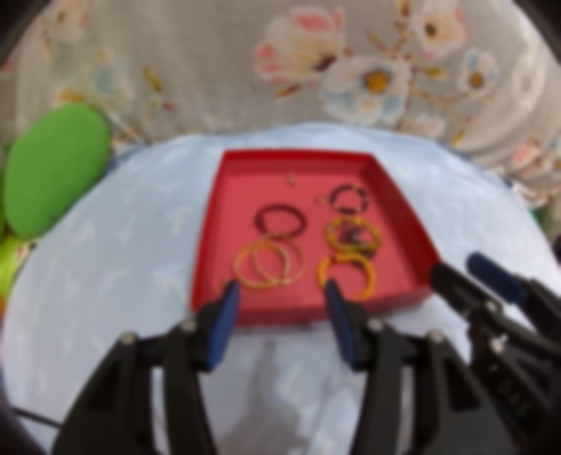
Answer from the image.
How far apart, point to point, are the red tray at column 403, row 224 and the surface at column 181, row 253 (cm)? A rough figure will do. 28 centimetres
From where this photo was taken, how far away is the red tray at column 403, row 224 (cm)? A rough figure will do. 25 centimetres
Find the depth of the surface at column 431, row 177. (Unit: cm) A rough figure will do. 35 centimetres
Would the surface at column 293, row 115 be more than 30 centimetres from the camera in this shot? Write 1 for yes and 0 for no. 1
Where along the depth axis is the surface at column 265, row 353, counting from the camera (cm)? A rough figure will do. 17 centimetres
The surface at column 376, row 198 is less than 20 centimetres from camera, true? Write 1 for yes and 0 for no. 0
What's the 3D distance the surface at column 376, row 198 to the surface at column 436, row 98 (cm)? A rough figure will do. 37 centimetres
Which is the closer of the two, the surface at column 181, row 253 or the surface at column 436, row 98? the surface at column 181, row 253
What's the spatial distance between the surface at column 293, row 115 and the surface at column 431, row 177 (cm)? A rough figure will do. 33 centimetres
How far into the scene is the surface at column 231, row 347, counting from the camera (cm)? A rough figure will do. 17 centimetres
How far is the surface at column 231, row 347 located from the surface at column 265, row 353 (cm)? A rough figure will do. 3 centimetres
